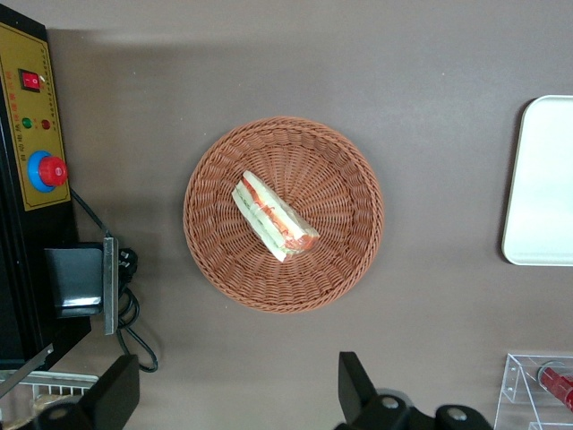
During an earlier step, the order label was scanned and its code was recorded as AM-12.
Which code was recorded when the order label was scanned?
AM-12

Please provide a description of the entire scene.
A round brown wicker basket holding a sandwich rests near the centre of a grey surface. A black device with a yellow control panel and a red button stands on the left, while a white tray lies on the right. Dark gripper parts are visible along the bottom edge, and a clear container with a red cylindrical item is at the lower right.

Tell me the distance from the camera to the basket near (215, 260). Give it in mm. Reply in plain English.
Looks like 545 mm.

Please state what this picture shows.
The picture shows a wrapped sandwich in a round woven basket on a grey surface, with various other objects around the edges.

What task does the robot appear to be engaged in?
Handling a sandwich

